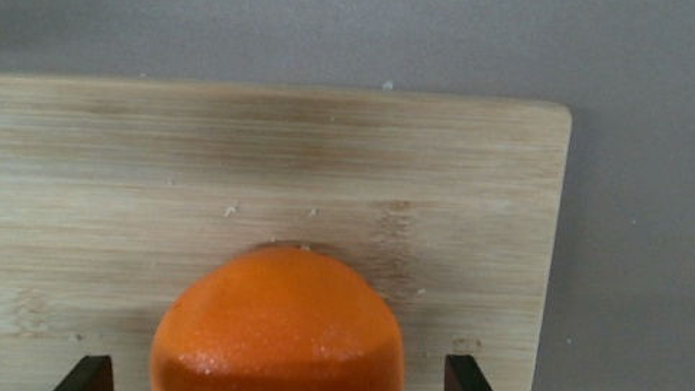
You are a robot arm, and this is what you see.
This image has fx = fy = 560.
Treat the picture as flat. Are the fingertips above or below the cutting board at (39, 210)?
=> below
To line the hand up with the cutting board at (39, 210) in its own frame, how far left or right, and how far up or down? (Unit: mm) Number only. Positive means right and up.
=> (-82, 42)
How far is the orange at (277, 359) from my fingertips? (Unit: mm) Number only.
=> 23
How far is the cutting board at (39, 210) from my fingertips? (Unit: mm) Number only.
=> 95
